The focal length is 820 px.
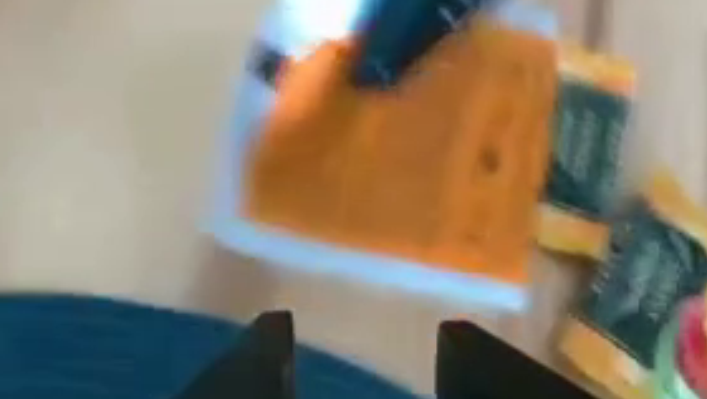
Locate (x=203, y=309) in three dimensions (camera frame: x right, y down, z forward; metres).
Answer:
(-0.037, 0.027, 0.196)

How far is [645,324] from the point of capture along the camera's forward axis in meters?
0.22

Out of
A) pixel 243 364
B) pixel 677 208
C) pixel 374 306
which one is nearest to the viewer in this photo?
pixel 243 364

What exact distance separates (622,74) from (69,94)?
0.16 meters

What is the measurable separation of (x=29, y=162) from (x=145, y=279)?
4.2 cm

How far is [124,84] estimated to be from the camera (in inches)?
8.48

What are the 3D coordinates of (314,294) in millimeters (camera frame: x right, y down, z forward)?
(-10, 24, 204)

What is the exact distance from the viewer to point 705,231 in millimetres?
237

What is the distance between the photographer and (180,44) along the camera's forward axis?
8.84 inches

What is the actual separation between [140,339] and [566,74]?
14.7 cm

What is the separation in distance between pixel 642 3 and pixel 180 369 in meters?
0.19

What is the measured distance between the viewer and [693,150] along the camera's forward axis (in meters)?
0.25

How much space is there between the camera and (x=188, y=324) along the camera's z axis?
0.624 ft

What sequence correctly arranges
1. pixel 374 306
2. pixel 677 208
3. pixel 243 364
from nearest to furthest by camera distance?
pixel 243 364, pixel 374 306, pixel 677 208

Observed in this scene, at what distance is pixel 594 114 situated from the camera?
0.24 metres

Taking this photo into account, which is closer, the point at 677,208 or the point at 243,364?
the point at 243,364

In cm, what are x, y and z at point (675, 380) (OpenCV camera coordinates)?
(8.2, 4.6, 21.4)

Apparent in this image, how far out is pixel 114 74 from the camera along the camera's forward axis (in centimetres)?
21.6

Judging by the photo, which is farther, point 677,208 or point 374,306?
point 677,208

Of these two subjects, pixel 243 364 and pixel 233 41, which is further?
pixel 233 41

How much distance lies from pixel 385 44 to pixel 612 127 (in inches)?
5.05

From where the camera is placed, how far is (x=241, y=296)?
0.20m

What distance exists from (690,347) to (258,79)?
5.61 inches
